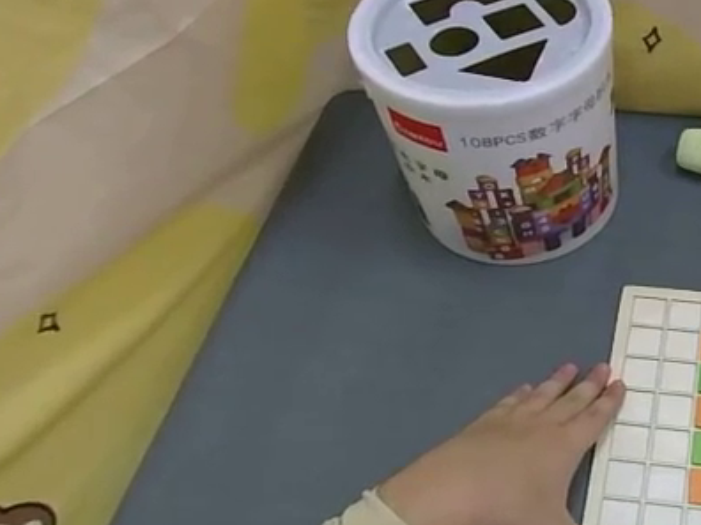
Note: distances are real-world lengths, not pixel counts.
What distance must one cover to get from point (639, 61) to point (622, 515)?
405 millimetres

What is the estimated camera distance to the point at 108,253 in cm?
63.3

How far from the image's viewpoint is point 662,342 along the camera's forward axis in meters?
0.630

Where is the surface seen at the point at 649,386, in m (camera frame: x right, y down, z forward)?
(0.216, 0.107, 0.610)

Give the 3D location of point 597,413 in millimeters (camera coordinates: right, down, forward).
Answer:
(167, 122, 583)

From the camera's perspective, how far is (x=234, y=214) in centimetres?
76.9

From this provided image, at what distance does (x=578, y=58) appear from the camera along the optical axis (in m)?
0.541

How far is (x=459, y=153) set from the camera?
22.84 inches

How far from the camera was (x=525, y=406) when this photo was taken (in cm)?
59.8

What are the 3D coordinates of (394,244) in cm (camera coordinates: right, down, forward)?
(3.5, -1.6, 73.2)

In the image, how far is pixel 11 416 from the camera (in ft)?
2.021

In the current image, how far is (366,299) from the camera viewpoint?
71.1 cm

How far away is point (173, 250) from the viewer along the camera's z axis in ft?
2.297
